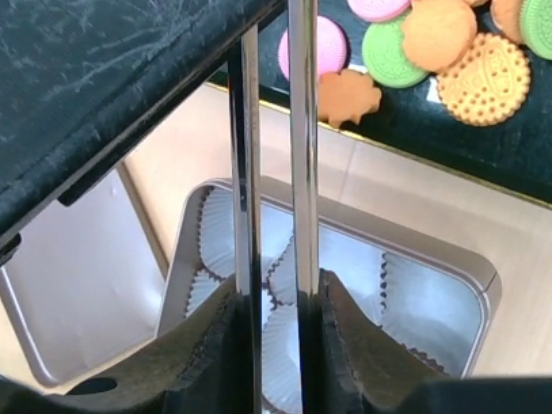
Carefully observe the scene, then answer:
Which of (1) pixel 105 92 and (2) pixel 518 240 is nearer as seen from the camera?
(1) pixel 105 92

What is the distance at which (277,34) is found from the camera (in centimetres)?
34.5

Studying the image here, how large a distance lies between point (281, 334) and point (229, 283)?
21.7 centimetres

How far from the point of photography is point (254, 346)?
124 mm

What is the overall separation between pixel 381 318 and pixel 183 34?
0.857 ft

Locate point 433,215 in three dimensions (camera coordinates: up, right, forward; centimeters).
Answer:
(-0.5, 9.2, 30.8)

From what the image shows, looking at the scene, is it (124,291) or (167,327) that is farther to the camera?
(124,291)

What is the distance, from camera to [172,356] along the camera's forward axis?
3.49 inches

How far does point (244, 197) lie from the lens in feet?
0.381

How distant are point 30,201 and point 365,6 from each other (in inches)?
10.52

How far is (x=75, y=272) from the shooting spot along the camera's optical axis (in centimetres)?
45.4

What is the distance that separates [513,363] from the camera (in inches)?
11.49

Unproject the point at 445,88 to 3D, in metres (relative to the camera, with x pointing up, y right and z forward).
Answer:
(0.063, 0.091, 0.285)

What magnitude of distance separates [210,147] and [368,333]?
11.71 inches

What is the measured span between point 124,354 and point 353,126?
10.28 inches

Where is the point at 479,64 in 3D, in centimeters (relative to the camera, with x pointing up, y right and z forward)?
(7.4, 10.6, 27.4)

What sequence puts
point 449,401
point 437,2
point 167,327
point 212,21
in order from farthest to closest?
1. point 167,327
2. point 437,2
3. point 212,21
4. point 449,401

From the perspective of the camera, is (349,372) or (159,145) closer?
(349,372)

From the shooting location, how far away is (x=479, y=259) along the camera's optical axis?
0.944 ft

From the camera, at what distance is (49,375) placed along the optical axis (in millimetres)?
482

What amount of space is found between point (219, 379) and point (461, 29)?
0.741ft

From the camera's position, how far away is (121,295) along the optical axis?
43.1 cm

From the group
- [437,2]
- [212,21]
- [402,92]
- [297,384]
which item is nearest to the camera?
[212,21]
